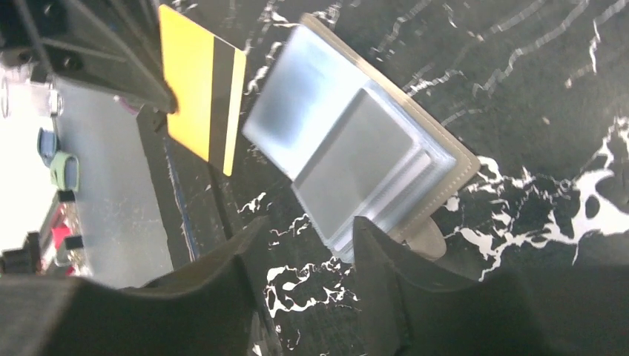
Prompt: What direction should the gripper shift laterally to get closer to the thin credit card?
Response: Left

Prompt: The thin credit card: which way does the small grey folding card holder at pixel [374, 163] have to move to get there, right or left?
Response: Left

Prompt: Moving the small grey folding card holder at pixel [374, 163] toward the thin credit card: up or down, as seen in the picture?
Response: Up

